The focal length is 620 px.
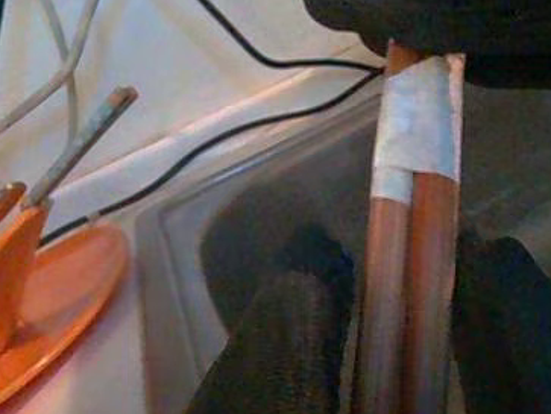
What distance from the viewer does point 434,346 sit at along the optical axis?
0.279 feet

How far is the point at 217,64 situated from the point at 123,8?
3.41 inches

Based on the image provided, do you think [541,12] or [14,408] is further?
[14,408]

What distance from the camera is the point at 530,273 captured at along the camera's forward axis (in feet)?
0.274

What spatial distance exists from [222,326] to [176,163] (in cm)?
28.6

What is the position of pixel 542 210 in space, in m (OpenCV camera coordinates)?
(0.239, 0.003, 0.530)

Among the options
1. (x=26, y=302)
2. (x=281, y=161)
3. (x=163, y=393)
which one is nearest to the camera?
(x=163, y=393)

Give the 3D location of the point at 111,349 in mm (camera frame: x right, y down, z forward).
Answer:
(-77, 68, 298)

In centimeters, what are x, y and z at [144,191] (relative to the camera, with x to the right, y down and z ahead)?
(-11.0, -1.2, 53.5)

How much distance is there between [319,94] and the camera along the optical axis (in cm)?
55.5

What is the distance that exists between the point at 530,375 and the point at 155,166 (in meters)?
0.496

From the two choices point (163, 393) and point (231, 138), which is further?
point (231, 138)

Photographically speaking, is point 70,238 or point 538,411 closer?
point 538,411

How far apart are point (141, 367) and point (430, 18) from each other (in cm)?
21.5

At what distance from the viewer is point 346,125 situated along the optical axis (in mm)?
493

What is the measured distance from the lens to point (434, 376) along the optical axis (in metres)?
0.084

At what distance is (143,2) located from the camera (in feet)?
1.669

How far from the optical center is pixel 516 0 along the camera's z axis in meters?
0.086

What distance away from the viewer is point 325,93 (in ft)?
1.821

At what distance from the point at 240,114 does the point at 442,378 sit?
481 mm

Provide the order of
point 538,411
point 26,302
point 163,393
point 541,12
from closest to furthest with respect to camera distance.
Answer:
point 538,411, point 541,12, point 163,393, point 26,302

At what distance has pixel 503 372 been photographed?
72 mm

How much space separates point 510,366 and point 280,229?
15.48 inches
